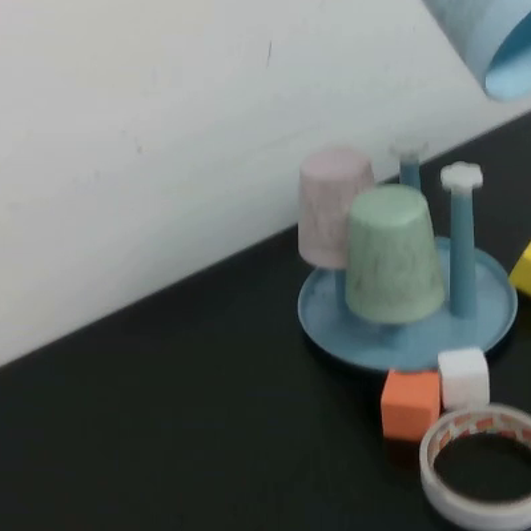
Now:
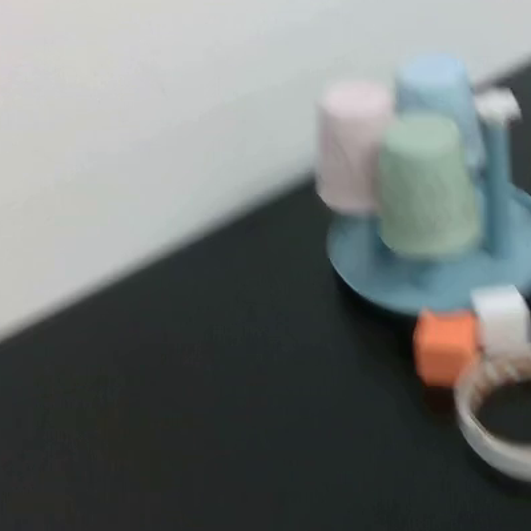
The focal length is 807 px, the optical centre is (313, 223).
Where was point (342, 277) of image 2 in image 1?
[309, 335]
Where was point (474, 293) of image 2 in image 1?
[441, 355]
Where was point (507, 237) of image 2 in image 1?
[471, 299]
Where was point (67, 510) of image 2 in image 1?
out of view
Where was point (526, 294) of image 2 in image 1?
[488, 353]
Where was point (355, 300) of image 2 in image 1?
[325, 357]
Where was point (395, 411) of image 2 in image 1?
[362, 468]
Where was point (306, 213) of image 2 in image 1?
[279, 270]
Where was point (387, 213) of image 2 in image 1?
[358, 274]
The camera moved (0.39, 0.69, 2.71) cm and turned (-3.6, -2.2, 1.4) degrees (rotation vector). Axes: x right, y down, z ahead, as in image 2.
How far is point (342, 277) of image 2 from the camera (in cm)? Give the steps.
Match in image 1: (309, 335)
Lens distortion: small
With the camera's turn undone = (309, 335) rotated by (3.6, 2.2, -1.4) degrees = (342, 283)
Parallax in y = 283 - 277 = 6 px, too small to triangulate
Depth by eye ~ 68.3 cm
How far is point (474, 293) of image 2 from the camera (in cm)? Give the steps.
Match in image 1: (441, 355)
Lens distortion: small
With the camera's turn undone = (441, 355) rotated by (3.6, 2.2, -1.4) degrees = (474, 301)
Parallax in y = 301 - 293 = 8 px, too small to triangulate
Depth by eye ~ 66.1 cm
